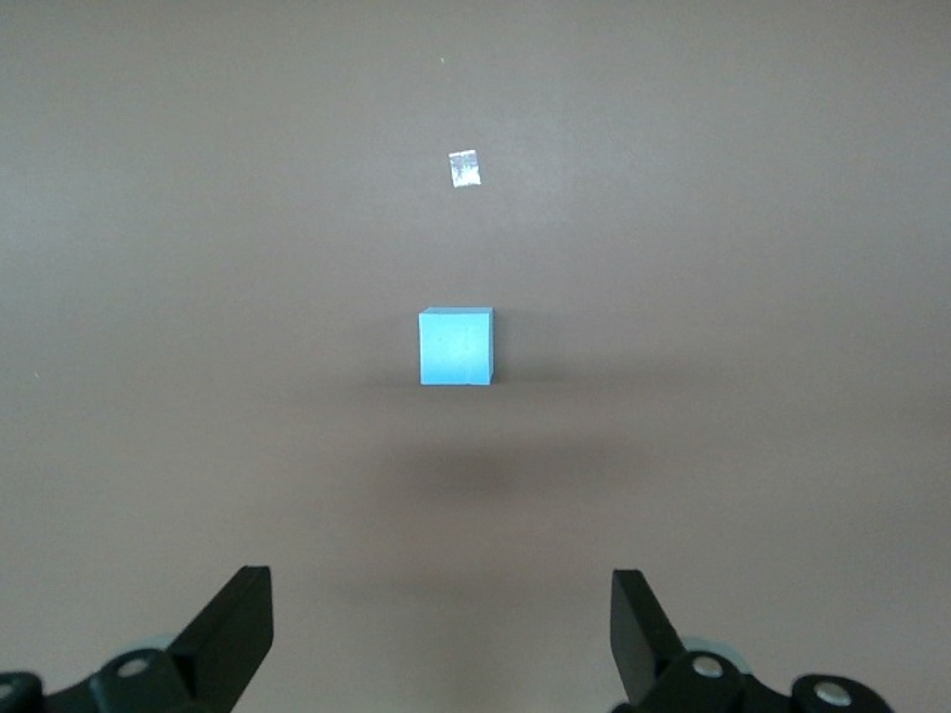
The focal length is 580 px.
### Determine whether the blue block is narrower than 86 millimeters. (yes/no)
yes

